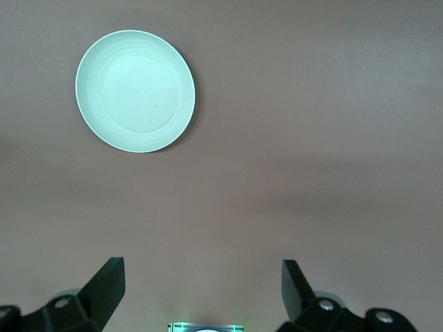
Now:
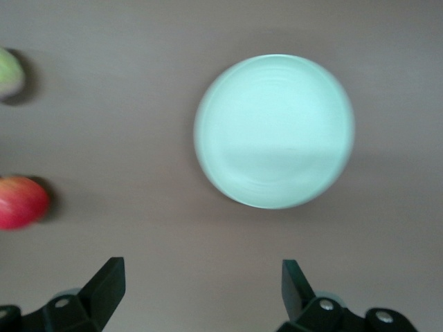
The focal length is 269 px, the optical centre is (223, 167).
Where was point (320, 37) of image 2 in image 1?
[171, 16]
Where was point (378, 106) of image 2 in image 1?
[222, 72]
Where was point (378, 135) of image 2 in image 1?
[224, 95]
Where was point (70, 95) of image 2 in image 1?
out of view
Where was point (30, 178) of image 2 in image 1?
out of view
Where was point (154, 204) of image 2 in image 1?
[56, 151]
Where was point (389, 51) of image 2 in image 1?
[226, 27]
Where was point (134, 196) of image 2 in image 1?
[40, 145]
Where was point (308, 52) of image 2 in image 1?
[162, 28]
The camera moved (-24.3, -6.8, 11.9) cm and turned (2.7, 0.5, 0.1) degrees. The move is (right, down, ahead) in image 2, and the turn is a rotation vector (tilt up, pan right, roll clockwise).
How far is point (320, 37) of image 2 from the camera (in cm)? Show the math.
In image 1: (171, 16)
Lens distortion: small
Without the rotation = (171, 16) rotated by (-2.7, -0.5, -0.1) degrees = (170, 32)
Shift in x = 170 - 320 = -150 px
Pixels from centre = 170 - 223 = -53 px
Depth = (focal length × move right - pixels from centre × move ahead) / shift = (269 × (-24.3) - (-53) × 11.9) / (-150) = (-6536.7 - (-630.7)) / (-150) = -5906 / (-150) = 39.4 cm
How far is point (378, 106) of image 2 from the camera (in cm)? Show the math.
In image 1: (222, 72)
Lens distortion: small
Without the rotation = (222, 72) rotated by (-2.7, -0.5, -0.1) degrees = (220, 86)
Shift in x = 220 - 378 = -158 px
Pixels from centre = 220 - 223 = -3 px
Depth = (focal length × move right - pixels from centre × move ahead) / shift = (269 × (-24.3) - (-3) × 11.9) / (-158) = (-6536.7 - (-35.7)) / (-158) = -6501 / (-158) = 41.1 cm
